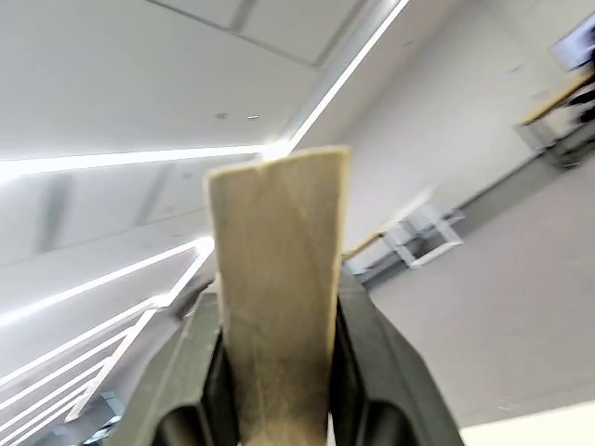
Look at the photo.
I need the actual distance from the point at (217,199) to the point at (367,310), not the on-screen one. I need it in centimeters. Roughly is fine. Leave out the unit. 4
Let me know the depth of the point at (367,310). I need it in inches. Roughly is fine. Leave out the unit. 3
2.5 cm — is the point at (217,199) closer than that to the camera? No.
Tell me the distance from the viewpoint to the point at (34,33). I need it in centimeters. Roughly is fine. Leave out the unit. 124
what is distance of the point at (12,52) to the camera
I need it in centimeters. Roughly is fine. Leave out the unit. 123
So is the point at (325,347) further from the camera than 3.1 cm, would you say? Yes.
